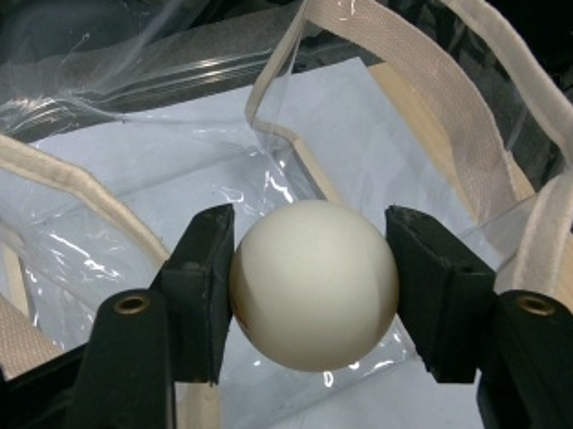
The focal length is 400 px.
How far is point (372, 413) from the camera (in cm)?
26.2
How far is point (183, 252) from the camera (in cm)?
7.9
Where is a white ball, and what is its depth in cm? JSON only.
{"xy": [312, 285], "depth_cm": 8.3}
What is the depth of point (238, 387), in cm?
26.3
